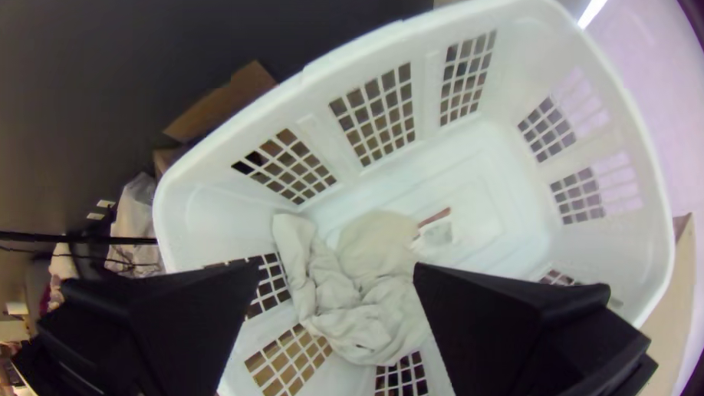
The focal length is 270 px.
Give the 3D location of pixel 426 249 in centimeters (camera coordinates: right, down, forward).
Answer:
(12.6, 8.7, 43.1)

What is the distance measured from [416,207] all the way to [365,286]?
0.159 m

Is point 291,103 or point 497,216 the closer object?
point 291,103

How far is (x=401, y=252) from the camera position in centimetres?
43.4

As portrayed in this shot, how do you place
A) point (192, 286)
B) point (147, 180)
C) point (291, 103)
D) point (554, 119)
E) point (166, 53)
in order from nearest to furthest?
point (192, 286)
point (291, 103)
point (554, 119)
point (166, 53)
point (147, 180)

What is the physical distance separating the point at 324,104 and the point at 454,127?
0.269 m

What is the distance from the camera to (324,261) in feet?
1.429

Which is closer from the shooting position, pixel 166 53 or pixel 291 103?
pixel 291 103

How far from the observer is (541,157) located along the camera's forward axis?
14.33 inches

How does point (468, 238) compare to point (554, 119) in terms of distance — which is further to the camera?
point (468, 238)

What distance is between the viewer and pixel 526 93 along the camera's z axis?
31.3cm

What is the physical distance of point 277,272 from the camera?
0.383 metres

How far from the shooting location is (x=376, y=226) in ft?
1.474

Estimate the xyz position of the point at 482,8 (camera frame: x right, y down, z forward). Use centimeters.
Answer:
(14.0, -19.7, 19.9)

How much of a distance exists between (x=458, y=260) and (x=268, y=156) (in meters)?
0.344

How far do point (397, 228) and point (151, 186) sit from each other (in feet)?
3.682

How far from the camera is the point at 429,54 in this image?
24.1 cm

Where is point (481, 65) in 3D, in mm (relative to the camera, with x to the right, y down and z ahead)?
(175, -175, 290)

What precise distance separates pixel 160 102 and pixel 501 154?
0.683 m

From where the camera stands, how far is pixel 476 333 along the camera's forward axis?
0.214 ft

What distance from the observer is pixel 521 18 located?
8.44 inches

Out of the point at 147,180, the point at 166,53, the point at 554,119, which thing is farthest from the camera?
the point at 147,180

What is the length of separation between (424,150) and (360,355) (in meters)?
0.355
